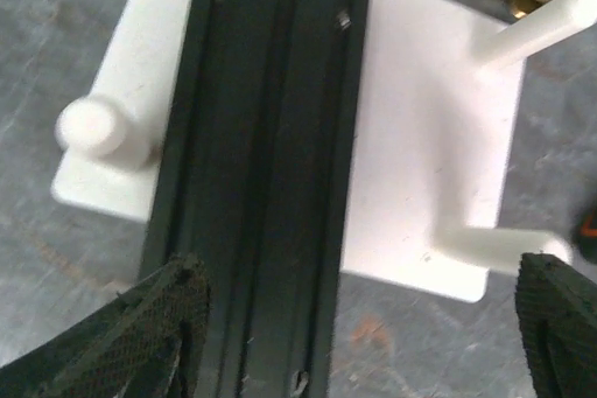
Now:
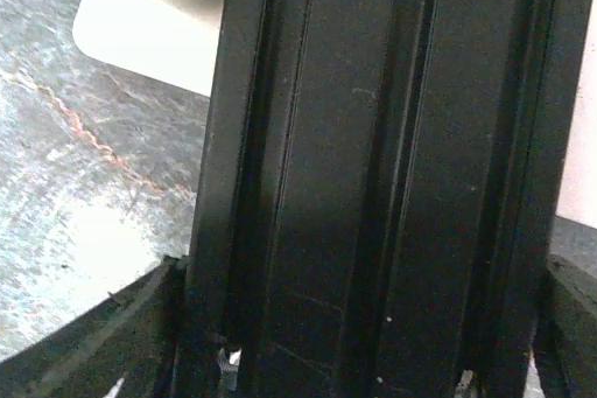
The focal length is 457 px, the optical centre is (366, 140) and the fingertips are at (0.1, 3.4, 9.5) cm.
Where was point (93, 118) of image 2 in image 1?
[52, 240]
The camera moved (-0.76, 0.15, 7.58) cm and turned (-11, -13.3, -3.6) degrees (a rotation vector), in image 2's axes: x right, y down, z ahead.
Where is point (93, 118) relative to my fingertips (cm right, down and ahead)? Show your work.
In image 1: (52, 240)
Lens distortion: small
Corrected for the turn = (52, 240) rotated by (11, 13.3, 3.6) degrees = (191, 130)
Parallax in x = 191 - 93 = 98 px
Pixels from centre = 191 - 366 = -175 px
Depth = (focal length * move right - pixels from centre * move ahead) / parallax = (457 * (-0.76) - (-175) * 7.58) / 98 = (-347.32 - (-1326.5)) / 98 = 979.18 / 98 = 10.0 cm
Right of the camera = (x - centre x) * depth / focal length = (93 - 366) * 10.0 / 457 = -6.0 cm
Down from the camera = (y - centre y) * depth / focal length = (118 - 140) * 10.0 / 457 = -0.5 cm
From the fingertips = (right, down, depth) - fingertips = (-6.0, -0.5, 10.0) - (0.1, 3.4, 9.5) = (-6.1, -3.9, 0.5) cm
If I closed now, would that point be between the fingertips? no
